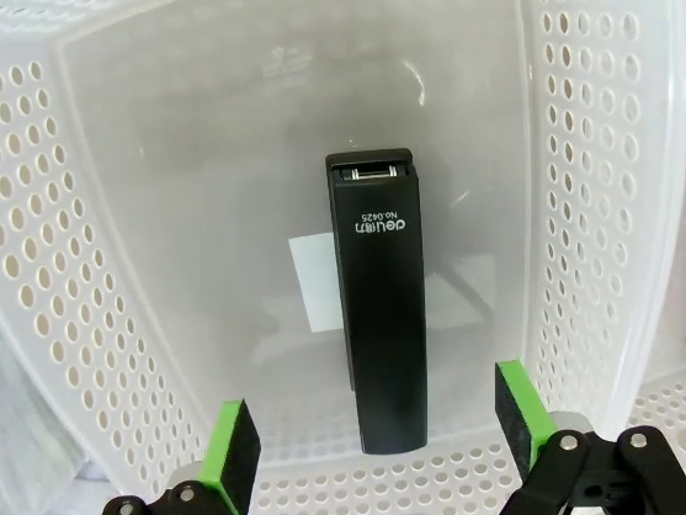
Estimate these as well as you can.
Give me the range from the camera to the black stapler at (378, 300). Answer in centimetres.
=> 15.1 cm
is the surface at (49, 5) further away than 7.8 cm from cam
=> yes
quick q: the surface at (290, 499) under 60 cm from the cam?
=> yes
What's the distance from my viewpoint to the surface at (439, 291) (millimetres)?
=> 200 mm
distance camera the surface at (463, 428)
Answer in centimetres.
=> 25.0 cm
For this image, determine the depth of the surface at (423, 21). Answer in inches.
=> 5.7 in
